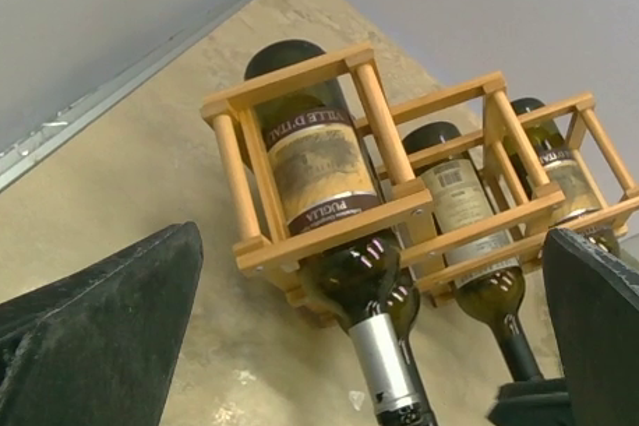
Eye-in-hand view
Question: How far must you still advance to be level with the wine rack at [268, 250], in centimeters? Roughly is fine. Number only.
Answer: 11

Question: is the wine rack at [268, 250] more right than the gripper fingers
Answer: No.

